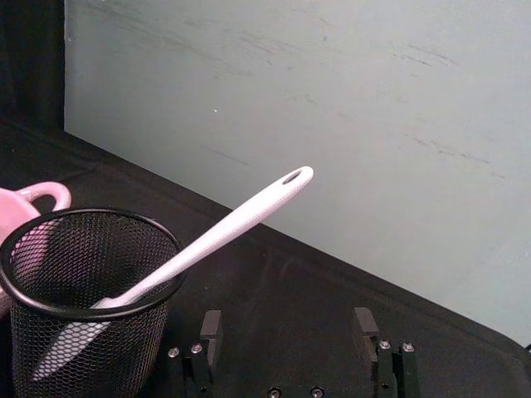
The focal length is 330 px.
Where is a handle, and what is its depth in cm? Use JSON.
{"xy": [271, 198], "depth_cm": 16.0}
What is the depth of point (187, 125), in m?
0.78
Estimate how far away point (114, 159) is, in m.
0.46
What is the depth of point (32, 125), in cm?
48.1
